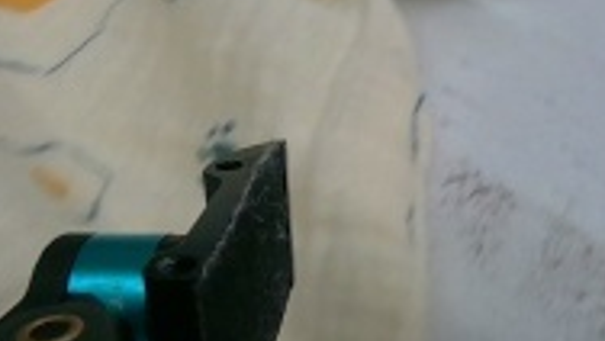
Give me the range from the camera to the surface at [204, 329].
7.2 centimetres

From where this photo was taken, how far away is the surface at [529, 33]?
18.9 centimetres

Compute the depth of the surface at [191, 165] in camera coordinates.
17.2 centimetres

Report the depth value at the surface at [461, 156].
16.8 centimetres

Can you tell if the surface at [484, 162] is more than 10 centimetres away from the camera? Answer yes or no.
Yes

Find out if the surface at [197, 258] is farther than 6 centimetres from the camera
Answer yes or no.
Yes

